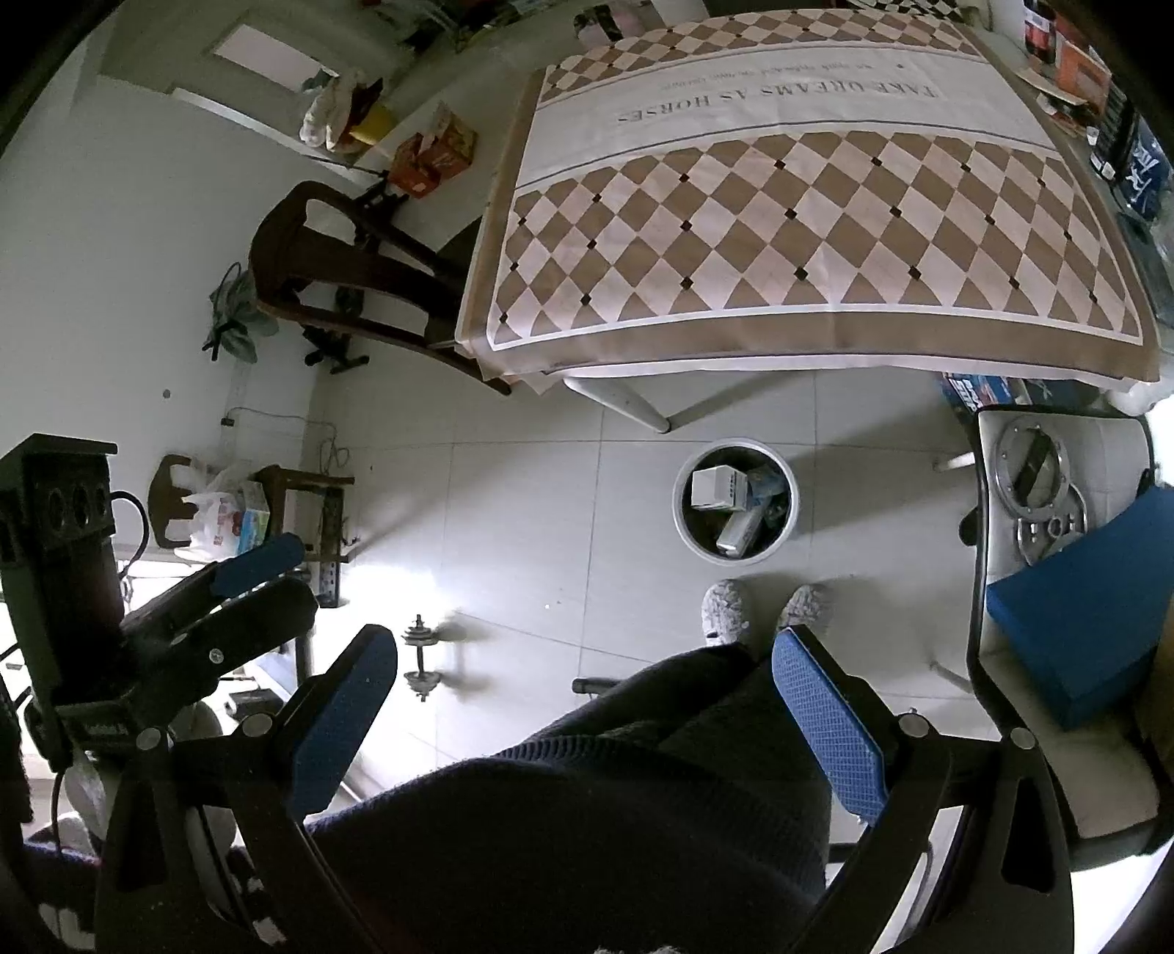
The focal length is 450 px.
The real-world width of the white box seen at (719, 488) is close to 5 inches.
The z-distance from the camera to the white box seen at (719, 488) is 33 inches.
